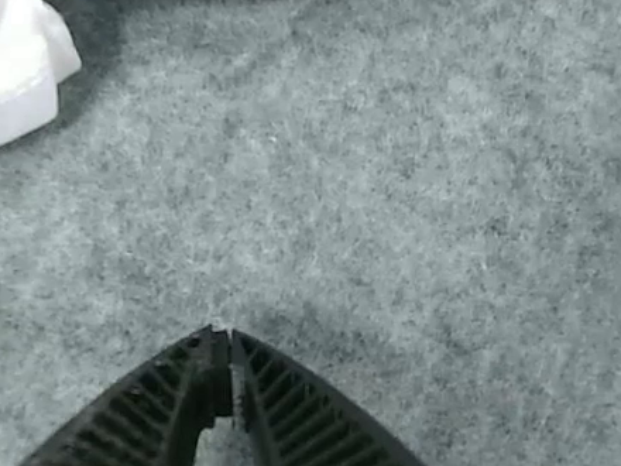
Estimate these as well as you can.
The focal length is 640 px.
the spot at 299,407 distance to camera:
10.1 cm
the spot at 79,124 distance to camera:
13.8 cm
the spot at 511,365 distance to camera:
14.9 cm
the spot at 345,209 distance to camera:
14.6 cm
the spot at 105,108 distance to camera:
13.9 cm
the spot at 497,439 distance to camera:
14.7 cm
